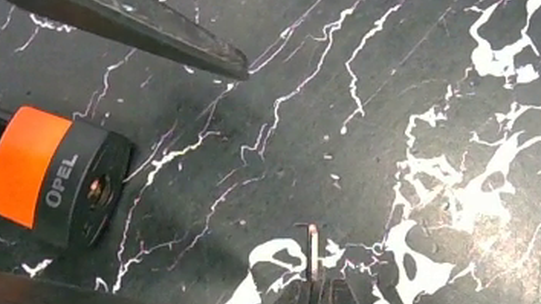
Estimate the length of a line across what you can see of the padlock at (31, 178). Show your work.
Real span ≈ 4.2 cm
Endpoints: (14, 223), (56, 114)
Span in the image = √((56 - 14)² + (223 - 114)²) = 117 px
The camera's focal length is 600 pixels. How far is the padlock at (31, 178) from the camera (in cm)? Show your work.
Distance = focal length × real span / span in the image = 600 × 4.2 / 117 = 21.5 cm
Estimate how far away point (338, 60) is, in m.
0.227
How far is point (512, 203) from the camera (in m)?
0.216
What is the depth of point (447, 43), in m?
0.223
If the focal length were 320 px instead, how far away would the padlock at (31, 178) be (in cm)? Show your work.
Distance = focal length × real span / span in the image = 320 × 4.2 / 117 = 11.5 cm
